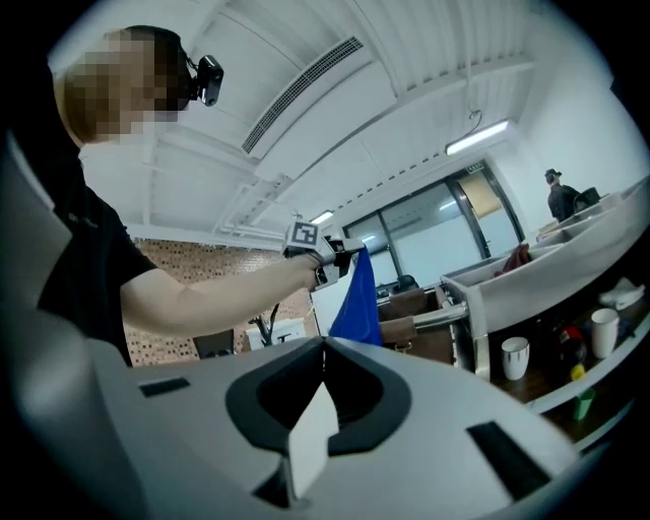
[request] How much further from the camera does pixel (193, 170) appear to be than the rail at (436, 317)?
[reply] 4.0 feet
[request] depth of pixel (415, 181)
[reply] 8.7 feet
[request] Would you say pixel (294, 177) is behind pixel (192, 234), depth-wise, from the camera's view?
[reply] nope
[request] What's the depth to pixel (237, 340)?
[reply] 8.0 feet
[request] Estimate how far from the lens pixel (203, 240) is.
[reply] 8.4 feet
